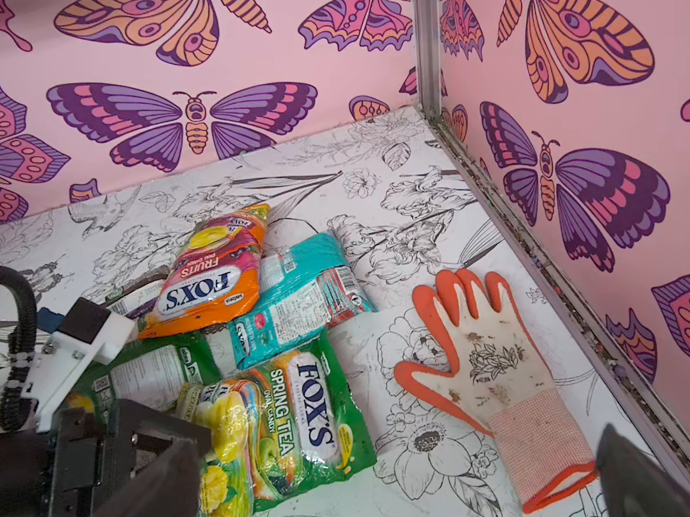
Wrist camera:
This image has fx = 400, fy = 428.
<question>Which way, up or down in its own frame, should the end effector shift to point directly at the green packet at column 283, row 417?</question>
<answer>down</answer>
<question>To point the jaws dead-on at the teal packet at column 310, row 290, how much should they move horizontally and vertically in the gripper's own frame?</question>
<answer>9.0 centimetres to the left, then 16.2 centimetres down</answer>
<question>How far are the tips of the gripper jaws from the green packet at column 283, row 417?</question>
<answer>28.5 centimetres</answer>
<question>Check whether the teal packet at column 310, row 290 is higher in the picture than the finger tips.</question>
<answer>yes</answer>
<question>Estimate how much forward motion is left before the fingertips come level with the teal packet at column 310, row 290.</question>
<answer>30.4 centimetres</answer>
